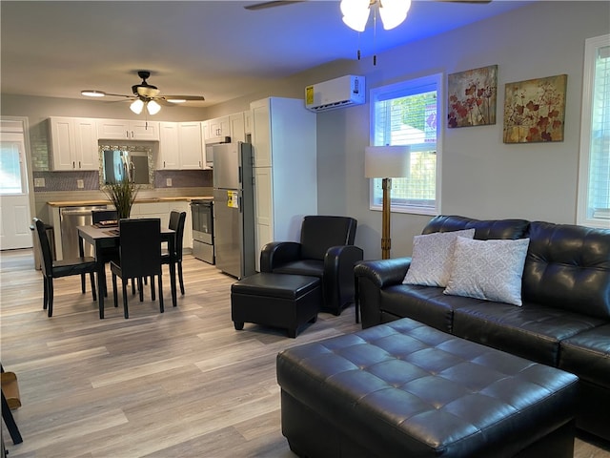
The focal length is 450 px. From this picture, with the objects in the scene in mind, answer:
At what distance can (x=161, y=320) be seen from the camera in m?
4.15

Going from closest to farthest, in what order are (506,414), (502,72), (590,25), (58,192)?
1. (506,414)
2. (590,25)
3. (502,72)
4. (58,192)

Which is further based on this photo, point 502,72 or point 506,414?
point 502,72

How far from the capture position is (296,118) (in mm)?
5246

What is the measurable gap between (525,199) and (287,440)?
2455 millimetres

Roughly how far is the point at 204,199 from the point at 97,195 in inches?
76.3

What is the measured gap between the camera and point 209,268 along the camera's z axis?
20.8 feet

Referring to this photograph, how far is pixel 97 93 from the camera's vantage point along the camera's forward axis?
490 centimetres

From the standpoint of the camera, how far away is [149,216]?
23.1 feet

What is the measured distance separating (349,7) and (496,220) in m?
1.96

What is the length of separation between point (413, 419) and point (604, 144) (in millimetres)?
2471

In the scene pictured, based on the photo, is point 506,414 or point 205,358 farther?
point 205,358

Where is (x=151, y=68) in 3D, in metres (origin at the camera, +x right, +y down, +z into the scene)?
(-1.71, -1.79, 5.02)

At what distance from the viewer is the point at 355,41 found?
4129 mm

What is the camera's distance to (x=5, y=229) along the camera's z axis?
819cm

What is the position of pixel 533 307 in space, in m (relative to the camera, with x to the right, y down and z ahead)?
(1.39, 0.48, 2.74)

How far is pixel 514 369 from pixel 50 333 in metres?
3.60

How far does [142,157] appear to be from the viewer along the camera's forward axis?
7633 mm

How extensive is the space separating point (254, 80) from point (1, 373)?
14.7 feet

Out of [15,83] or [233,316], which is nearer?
[233,316]

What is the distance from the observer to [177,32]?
12.3 feet

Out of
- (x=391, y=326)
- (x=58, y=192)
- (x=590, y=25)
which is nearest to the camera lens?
(x=391, y=326)

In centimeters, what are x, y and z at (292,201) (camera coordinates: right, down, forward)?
(-15, -32, 530)
